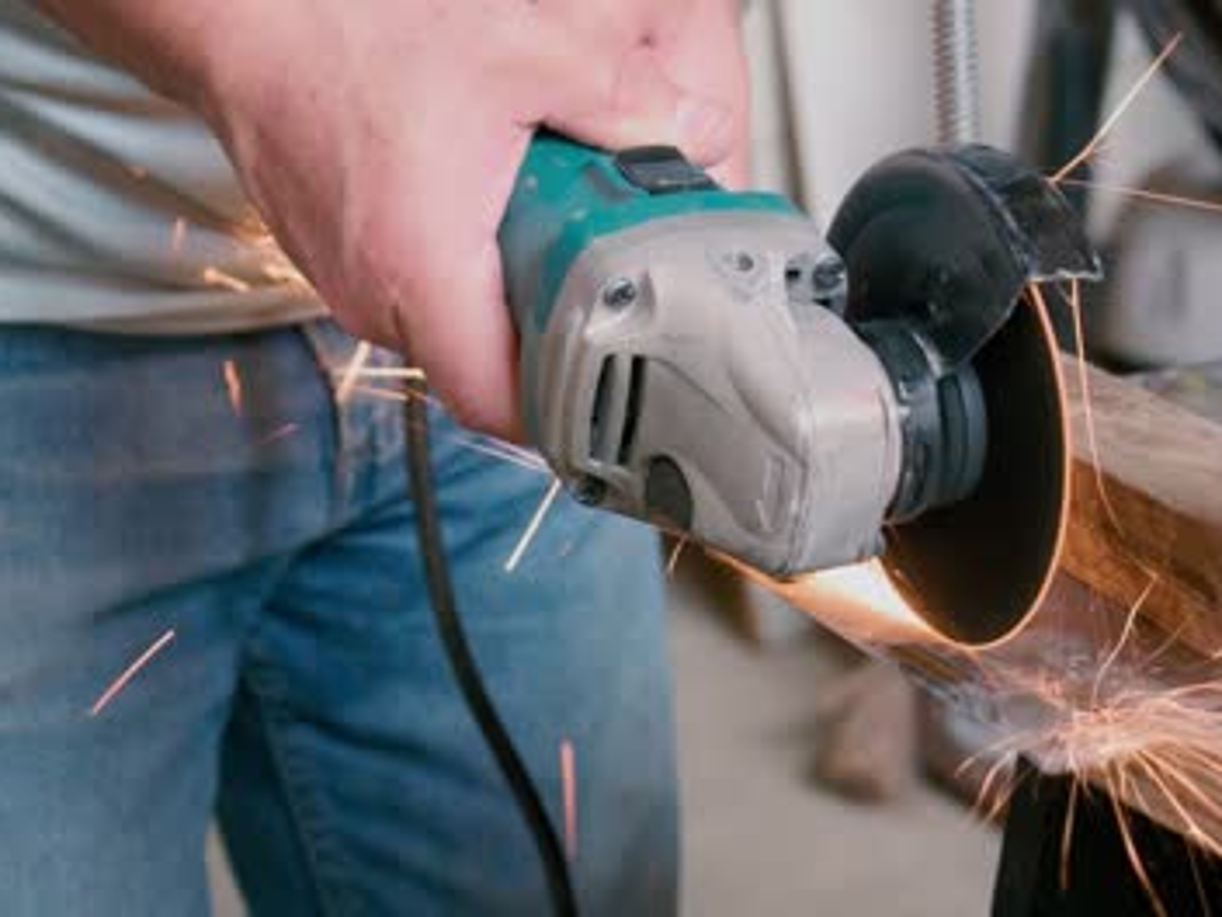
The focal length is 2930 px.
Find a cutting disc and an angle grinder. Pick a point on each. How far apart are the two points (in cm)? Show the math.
Cutting disc: pixel (994, 331), depth ~ 74.9 cm
Angle grinder: pixel (807, 366), depth ~ 70.7 cm
Difference in the image plane ~ 5.1 cm
Depth difference = 74.9 - 70.7 = 4.2 cm
Distance = sqrt(difference in the image plane**2 + depth difference**2) = sqrt(5.1**2 + 4.2**2) = 6.6 cm
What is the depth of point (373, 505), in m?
1.033
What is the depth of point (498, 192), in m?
0.737
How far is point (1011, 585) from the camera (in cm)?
78.4
